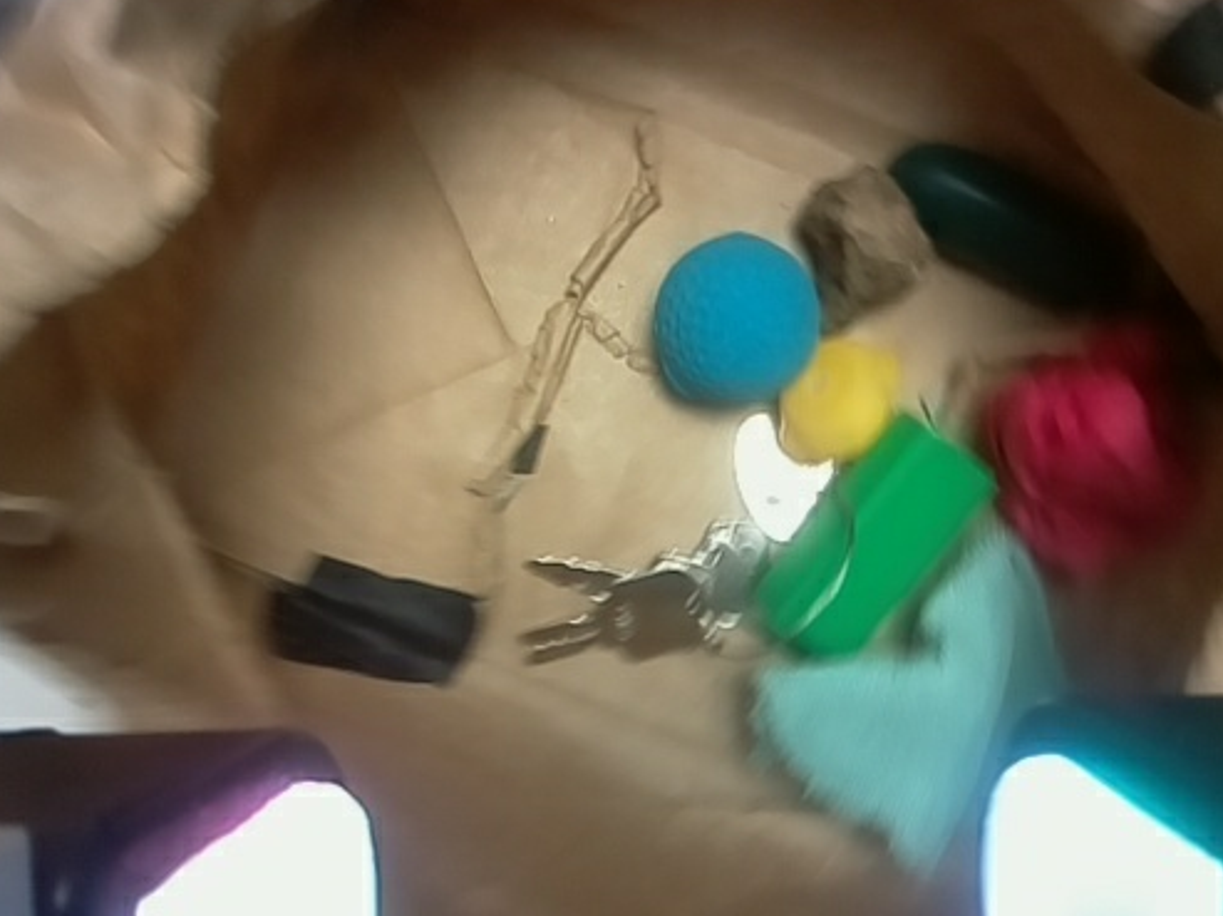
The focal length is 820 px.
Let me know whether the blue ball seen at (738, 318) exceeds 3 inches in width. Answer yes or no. no
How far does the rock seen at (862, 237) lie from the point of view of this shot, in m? 0.201 metres
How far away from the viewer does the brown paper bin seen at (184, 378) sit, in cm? 21.1 centimetres
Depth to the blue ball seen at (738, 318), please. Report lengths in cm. 19.3 centimetres
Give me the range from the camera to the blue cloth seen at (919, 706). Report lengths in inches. 7.6 inches
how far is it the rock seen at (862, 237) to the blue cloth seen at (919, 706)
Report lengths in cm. 11.5 centimetres
